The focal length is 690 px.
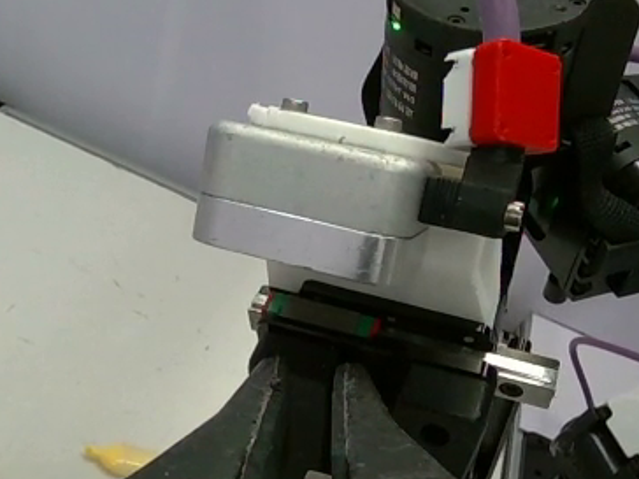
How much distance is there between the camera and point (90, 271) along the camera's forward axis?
0.665 metres

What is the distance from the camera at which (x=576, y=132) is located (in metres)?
0.225

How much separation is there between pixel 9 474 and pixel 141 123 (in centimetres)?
45.9

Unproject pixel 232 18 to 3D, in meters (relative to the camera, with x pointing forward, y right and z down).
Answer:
(0.735, -0.089, -0.226)

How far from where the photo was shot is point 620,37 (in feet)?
0.663

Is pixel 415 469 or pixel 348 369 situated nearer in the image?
pixel 415 469

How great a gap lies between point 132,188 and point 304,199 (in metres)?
0.687

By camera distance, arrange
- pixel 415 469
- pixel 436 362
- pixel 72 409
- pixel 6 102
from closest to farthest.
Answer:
1. pixel 415 469
2. pixel 436 362
3. pixel 72 409
4. pixel 6 102

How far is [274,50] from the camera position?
0.738 meters

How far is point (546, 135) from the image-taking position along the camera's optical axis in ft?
0.428

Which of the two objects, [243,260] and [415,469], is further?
[243,260]

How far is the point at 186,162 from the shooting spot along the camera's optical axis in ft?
2.755

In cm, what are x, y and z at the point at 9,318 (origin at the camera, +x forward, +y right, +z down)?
(59.4, -26.6, 6.9)

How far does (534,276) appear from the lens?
795 mm

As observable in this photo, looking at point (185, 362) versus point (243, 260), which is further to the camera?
point (243, 260)

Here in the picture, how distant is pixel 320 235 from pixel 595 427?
18.45 inches

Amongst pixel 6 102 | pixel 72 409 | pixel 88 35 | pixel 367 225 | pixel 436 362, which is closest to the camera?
pixel 367 225

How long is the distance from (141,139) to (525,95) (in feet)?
2.499

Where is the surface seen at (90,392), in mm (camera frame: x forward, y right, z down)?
(563, -188, 126)

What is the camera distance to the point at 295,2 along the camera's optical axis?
0.708 m

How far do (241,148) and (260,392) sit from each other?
44 millimetres

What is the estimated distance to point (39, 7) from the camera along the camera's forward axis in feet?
2.602
